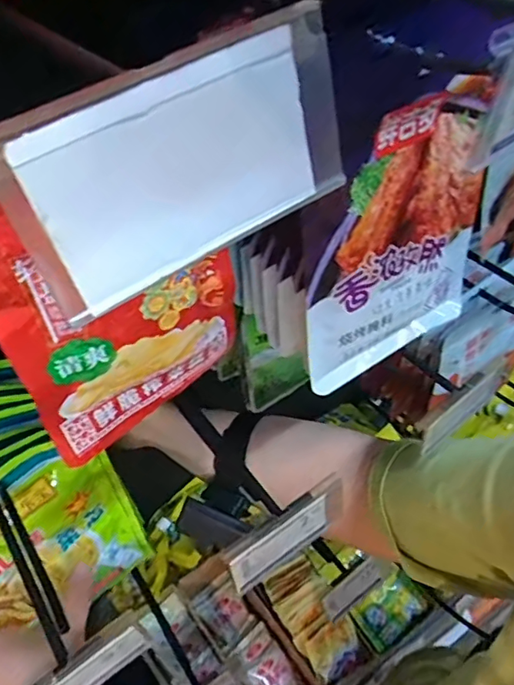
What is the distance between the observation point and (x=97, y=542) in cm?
44.5

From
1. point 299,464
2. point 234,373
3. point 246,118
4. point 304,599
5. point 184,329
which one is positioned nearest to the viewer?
point 246,118

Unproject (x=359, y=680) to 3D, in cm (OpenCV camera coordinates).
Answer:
(16.8, 55.3, 88.4)

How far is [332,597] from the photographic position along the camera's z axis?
50.6 centimetres

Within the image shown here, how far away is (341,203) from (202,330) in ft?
0.308

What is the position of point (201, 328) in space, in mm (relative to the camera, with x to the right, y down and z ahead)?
(-28, -7, 279)

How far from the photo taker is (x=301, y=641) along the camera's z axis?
0.867m

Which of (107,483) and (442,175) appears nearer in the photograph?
(442,175)

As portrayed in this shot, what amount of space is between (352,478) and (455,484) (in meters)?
0.093

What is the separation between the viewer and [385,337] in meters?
0.329

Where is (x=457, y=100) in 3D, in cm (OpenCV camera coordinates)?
(9.7, -11.7, 26.1)

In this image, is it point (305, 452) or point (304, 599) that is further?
point (304, 599)

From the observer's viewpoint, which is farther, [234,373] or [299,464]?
[234,373]

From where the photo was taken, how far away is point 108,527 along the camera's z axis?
1.476 feet

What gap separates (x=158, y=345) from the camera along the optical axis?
0.861 ft

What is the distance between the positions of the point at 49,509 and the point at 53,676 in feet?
0.515

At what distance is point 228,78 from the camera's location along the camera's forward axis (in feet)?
0.373

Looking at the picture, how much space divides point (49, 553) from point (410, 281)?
0.332 meters

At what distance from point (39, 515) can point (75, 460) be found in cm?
15.4

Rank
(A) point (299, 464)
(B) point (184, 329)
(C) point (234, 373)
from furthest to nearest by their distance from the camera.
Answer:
1. (C) point (234, 373)
2. (A) point (299, 464)
3. (B) point (184, 329)

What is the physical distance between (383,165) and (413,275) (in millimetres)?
76

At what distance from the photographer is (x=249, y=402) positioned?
0.564 m

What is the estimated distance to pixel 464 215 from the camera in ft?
1.043
